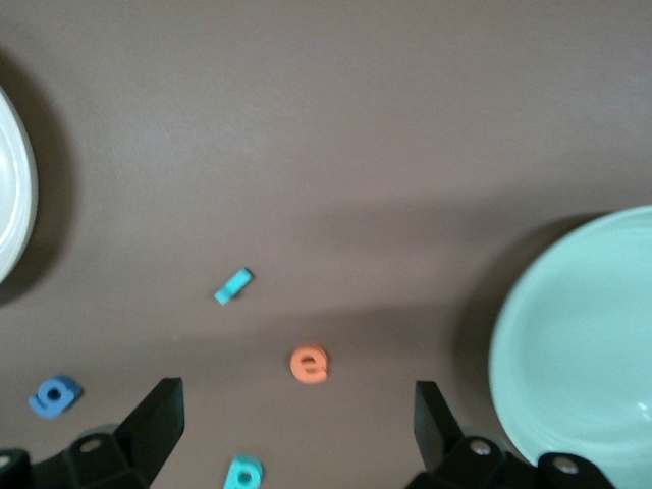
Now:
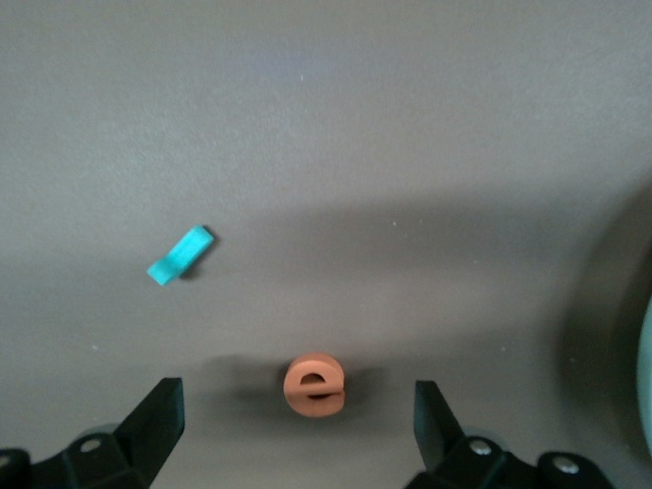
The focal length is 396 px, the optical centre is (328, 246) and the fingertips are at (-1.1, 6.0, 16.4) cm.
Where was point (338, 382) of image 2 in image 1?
[323, 363]
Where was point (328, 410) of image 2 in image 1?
[318, 379]
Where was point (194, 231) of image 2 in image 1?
[240, 272]
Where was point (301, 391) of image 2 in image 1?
[300, 367]
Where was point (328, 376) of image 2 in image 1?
[317, 359]
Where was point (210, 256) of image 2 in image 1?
[249, 286]
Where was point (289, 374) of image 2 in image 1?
[293, 356]
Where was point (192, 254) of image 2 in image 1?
[238, 285]
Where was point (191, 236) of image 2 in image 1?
[238, 275]
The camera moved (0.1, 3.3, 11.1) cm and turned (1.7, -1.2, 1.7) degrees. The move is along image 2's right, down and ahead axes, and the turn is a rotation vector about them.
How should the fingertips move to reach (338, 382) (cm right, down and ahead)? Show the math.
Match in image 1: (323, 363)
Lens distortion: small
Without the rotation = (323, 363) rotated by (-1.7, 1.2, -1.7) degrees = (335, 376)
Parallax in y = 376 - 382 = -6 px, too small to triangulate
Depth by eye ≈ 16.3 cm
Right of the camera = (x - centre x) · depth / focal length = (338 - 328) · 16.3 / 396 = 0.4 cm
Down from the camera = (y - centre y) · depth / focal length = (382 - 246) · 16.3 / 396 = 5.6 cm
Offset = (right, down, depth) - fingertips = (0.4, 5.6, 16.3) - (-1.1, 6.0, 16.4) = (1.5, -0.4, -0.1) cm
Is that point where the fingertips would close? yes
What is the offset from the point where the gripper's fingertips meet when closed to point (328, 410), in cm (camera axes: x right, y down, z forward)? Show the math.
Match in image 1: (318, 379)
Lens distortion: small
Without the rotation = (318, 379) rotated by (-1.7, 1.2, -1.7) degrees = (330, 392)
Parallax in y = 392 - 410 = -18 px
Pixels from centre = 392 - 246 = 146 px
Depth = (focal length · move down - pixels from centre · move ahead) / parallax = (396 · 3.3 - 146 · 11.1) / (-18) = (1306.8 - 1620.6) / (-18) = -313.8 / (-18) = 17.4 cm
Right of the camera = (x - centre x) · depth / focal length = (328 - 328) · 17.4 / 396 = 0.0 cm
Down from the camera = (y - centre y) · depth / focal length = (410 - 246) · 17.4 / 396 = 7.2 cm
Offset = (right, down, depth) - fingertips = (0.0, 7.2, 17.4) - (-1.1, 6.0, 16.4) = (1.1, 1.2, 1.0) cm
Is that point where the fingertips would close? maybe
